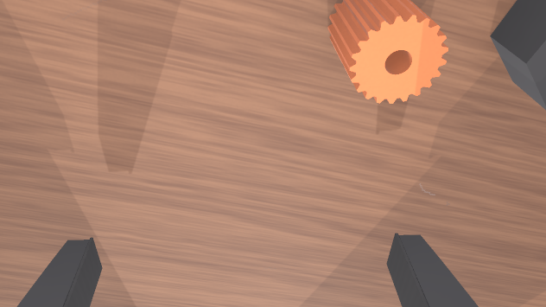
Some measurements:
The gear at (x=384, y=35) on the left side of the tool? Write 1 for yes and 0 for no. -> 0
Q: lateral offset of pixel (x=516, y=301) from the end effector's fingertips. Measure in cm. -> For pixel (x=516, y=301): 12.5 cm right.
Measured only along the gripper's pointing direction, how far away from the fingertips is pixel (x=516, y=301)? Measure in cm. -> 2.3 cm or so.
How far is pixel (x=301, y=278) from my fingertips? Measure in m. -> The fingertips are 0.053 m from pixel (x=301, y=278).
